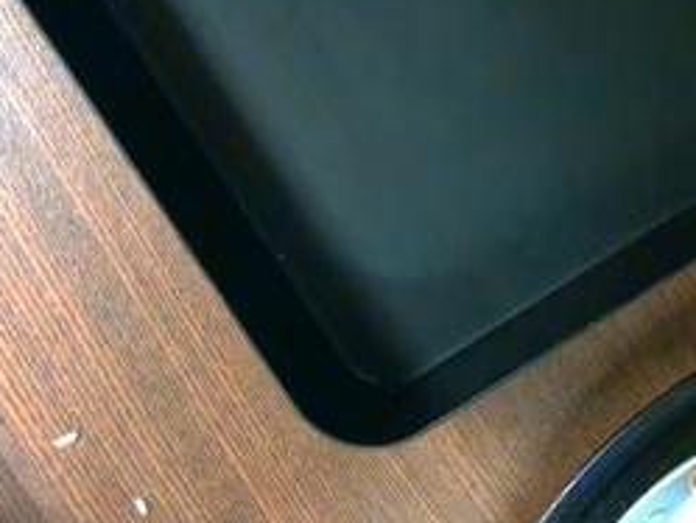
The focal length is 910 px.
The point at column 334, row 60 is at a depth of 29.6cm.
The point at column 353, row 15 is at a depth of 29.4cm.
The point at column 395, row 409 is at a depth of 29.3cm.
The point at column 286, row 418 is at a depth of 30.9cm.
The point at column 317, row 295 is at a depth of 30.3cm.
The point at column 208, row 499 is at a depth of 31.6cm.
